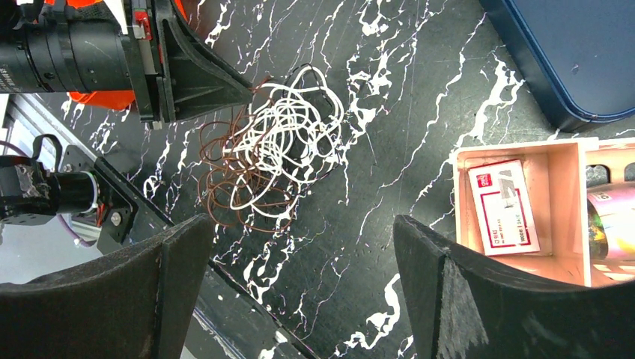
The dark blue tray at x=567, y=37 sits 24.6 cm from the gripper's fingertips.
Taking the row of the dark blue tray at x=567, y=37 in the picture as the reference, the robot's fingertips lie below it.
